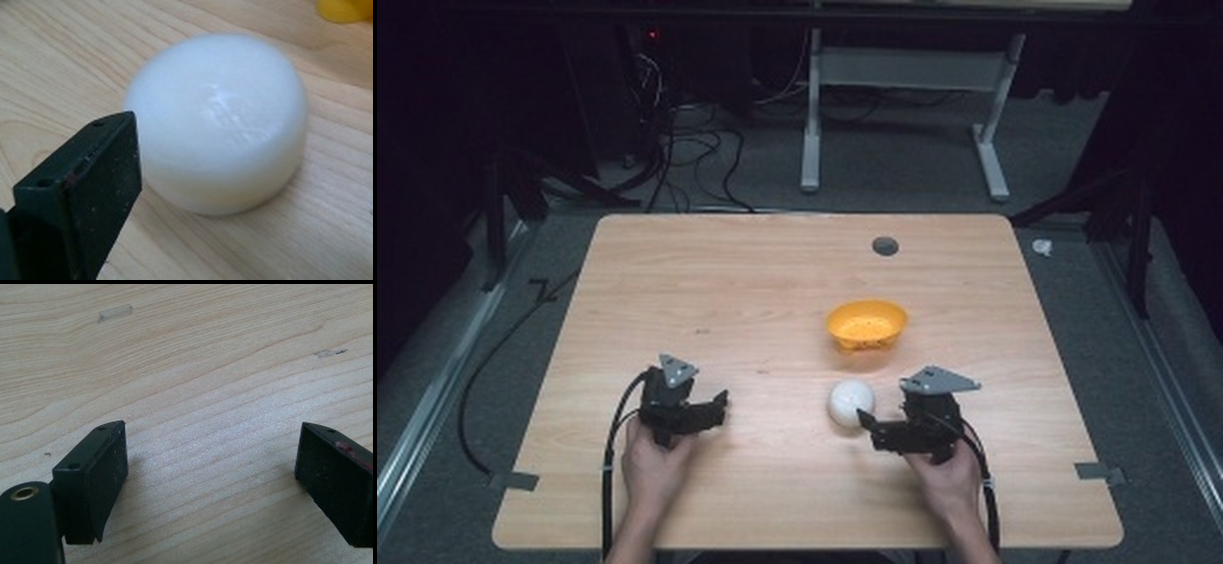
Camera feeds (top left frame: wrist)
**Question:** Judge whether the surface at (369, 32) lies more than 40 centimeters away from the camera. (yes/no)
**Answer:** no

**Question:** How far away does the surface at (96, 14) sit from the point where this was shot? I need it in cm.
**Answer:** 22 centimeters

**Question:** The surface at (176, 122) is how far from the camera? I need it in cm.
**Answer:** 12 centimeters

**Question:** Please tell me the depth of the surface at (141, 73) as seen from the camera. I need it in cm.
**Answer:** 14 centimeters

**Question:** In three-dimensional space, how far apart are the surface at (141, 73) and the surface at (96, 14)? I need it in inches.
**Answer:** 4 inches

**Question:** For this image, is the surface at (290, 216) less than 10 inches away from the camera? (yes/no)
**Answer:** yes

